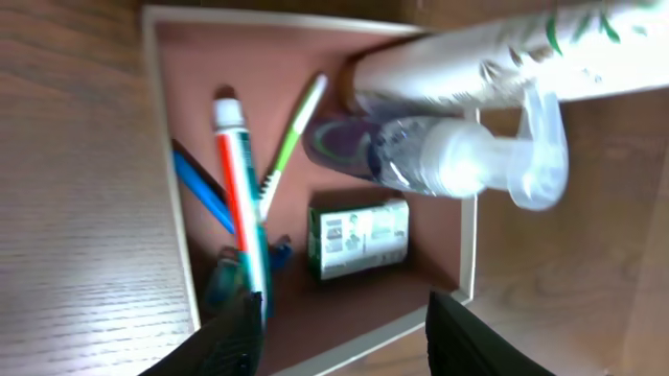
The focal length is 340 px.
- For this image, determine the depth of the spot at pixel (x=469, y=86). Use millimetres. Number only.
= 162
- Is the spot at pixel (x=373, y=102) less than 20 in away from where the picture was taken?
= yes
